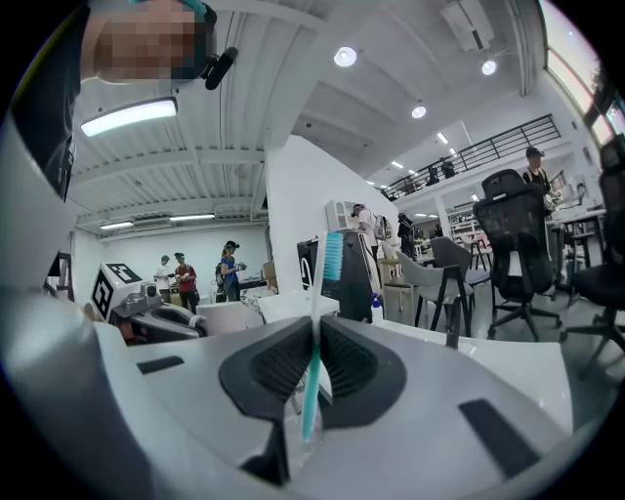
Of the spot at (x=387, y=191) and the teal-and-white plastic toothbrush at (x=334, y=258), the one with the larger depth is the spot at (x=387, y=191).
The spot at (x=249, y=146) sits 1.94 meters from the camera.
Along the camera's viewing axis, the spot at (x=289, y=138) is 2.95 meters out.
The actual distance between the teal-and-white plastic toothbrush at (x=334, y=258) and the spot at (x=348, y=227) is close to 2.89 meters.
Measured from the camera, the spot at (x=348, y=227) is 2.90 meters away.
